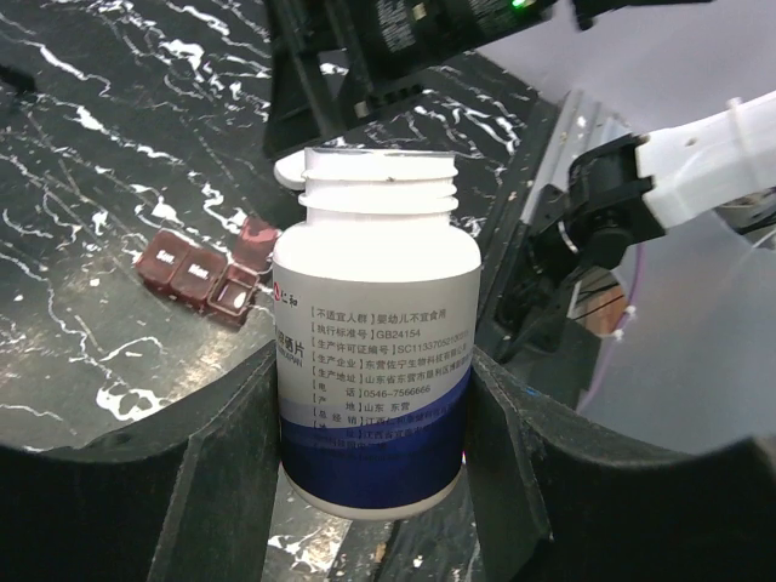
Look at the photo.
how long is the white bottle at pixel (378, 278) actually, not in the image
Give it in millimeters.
About 83 mm.
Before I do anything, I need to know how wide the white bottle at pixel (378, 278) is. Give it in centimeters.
About 5 cm.
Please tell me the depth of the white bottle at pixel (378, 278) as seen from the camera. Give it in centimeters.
About 9 cm.
